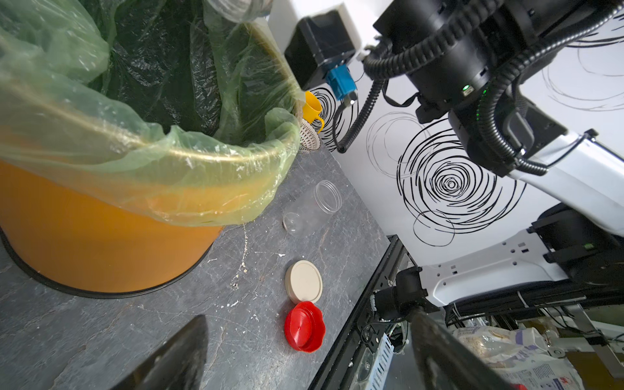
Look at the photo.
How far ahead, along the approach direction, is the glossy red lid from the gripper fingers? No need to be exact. 19 centimeters.
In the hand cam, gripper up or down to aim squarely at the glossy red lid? Down.
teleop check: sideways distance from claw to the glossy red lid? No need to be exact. Left by 1 centimeter.
